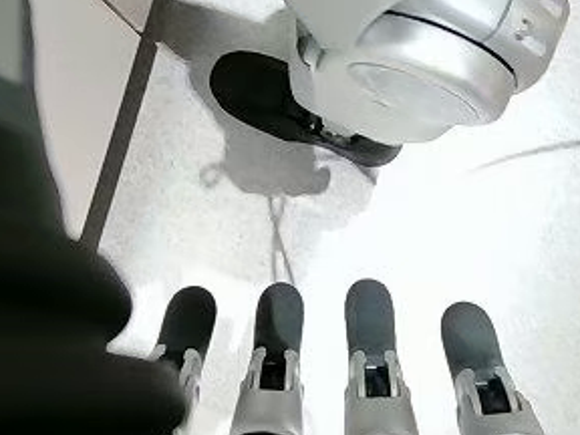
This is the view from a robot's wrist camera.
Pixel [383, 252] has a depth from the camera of 0.592 m.
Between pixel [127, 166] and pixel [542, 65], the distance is 0.396 m.
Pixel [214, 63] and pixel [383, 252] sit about 0.240 m from each other.
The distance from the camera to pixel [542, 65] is 0.292 m.
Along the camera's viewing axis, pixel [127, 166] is 0.583 m out.
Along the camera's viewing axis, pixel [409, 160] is 0.594 m out.
